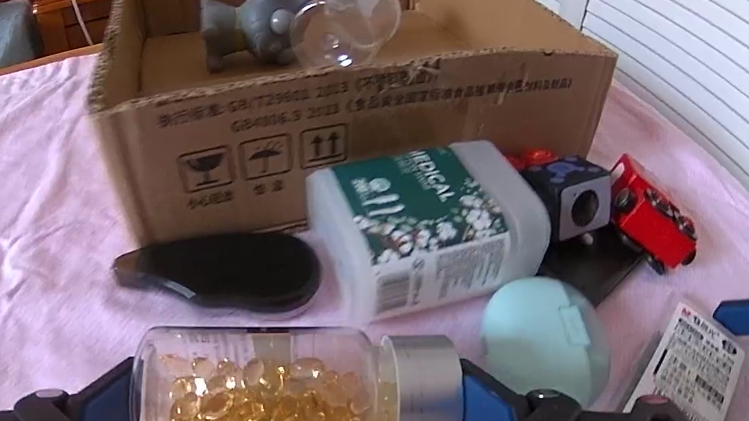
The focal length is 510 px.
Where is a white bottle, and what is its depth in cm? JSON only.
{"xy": [423, 228], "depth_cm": 17.5}
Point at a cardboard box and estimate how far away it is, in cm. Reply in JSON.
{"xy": [201, 152], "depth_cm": 18.9}
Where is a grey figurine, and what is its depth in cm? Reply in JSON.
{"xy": [257, 27], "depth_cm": 29.7}
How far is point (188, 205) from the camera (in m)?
0.205
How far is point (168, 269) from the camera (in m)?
0.203
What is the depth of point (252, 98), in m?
0.179
